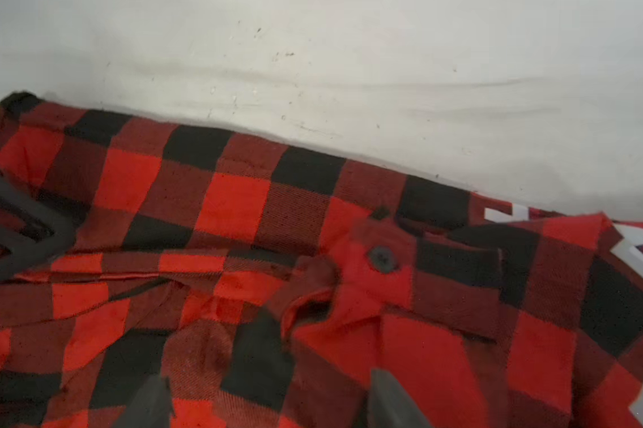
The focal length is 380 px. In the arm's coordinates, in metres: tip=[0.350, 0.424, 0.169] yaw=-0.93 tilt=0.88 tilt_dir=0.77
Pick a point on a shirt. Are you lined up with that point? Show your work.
Shirt: pixel (597, 352)
Spot straight below the gripper: (292, 373)
Offset right in the image ≈ 0.139 m
Offset up in the image ≈ 0.007 m
Image right, in the arm's axes = (cos(yaw), sin(yaw)) = (cos(-0.93), sin(-0.93)) = (0.598, -0.802)
Image up, in the arm's axes = (-sin(yaw), cos(yaw)) = (0.802, 0.598)
Move = offset right × image right + offset up × image up = 0.139 × (0.598, -0.802) + 0.007 × (0.802, 0.598) = (0.089, -0.107) m
New position = tip + move = (0.350, 0.424) + (0.089, -0.107) = (0.439, 0.317) m
Length of the move = √(0.089² + (-0.107)²) = 0.139 m
Lined up (within 0.02 m)? 0.139 ≥ 0.02, so no
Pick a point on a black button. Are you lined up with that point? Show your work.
Black button: pixel (382, 260)
Spot straight below the gripper: (292, 373)
Offset right in the image ≈ 0.045 m
Offset up in the image ≈ 0.046 m
Image right, in the arm's axes = (cos(yaw), sin(yaw)) = (cos(-0.93), sin(-0.93)) = (0.598, -0.802)
Image up, in the arm's axes = (-sin(yaw), cos(yaw)) = (0.802, 0.598)
Move = offset right × image right + offset up × image up = 0.045 × (0.598, -0.802) + 0.046 × (0.802, 0.598) = (0.064, -0.009) m
New position = tip + move = (0.350, 0.424) + (0.064, -0.009) = (0.414, 0.415) m
Length of the move = √(0.064² + (-0.009)²) = 0.065 m
Lined up (within 0.02 m)? 0.065 ≥ 0.02, so no
